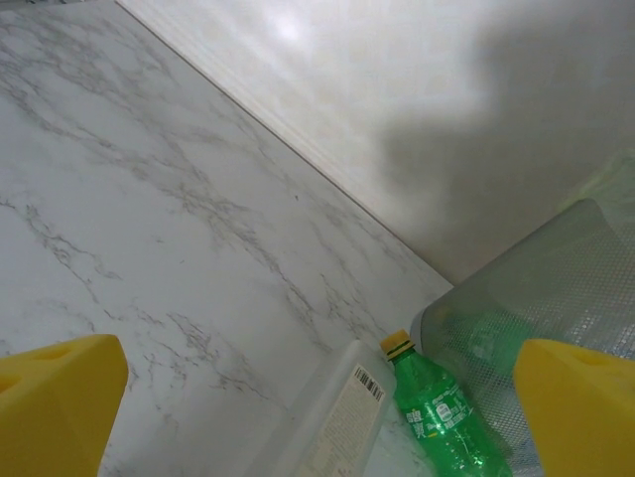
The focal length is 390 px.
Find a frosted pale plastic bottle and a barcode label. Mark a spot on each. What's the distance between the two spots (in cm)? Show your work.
Frosted pale plastic bottle: at (324, 436), depth ≈ 24.2 cm
Barcode label: at (364, 378), depth ≈ 29.4 cm
Difference in the image plane ≈ 3.6 cm
Depth difference = 29.4 - 24.2 = 5.2 cm
Straight-line distance = √(difference in the image plane² + depth difference²) = √(3.6² + 5.2²) = 6.3 cm
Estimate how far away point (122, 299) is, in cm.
27.1
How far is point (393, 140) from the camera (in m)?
0.527
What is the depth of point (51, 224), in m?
0.270
